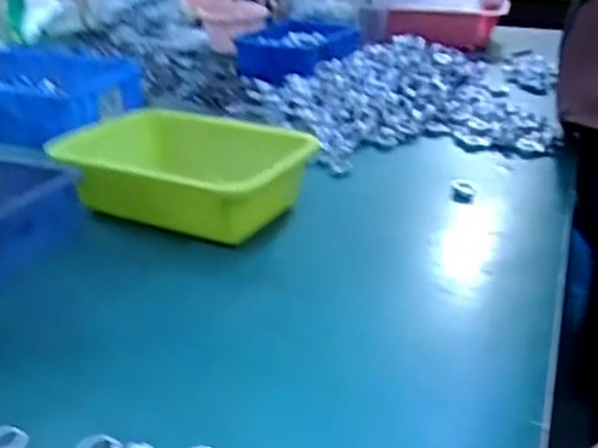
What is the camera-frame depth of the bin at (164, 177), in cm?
75.3
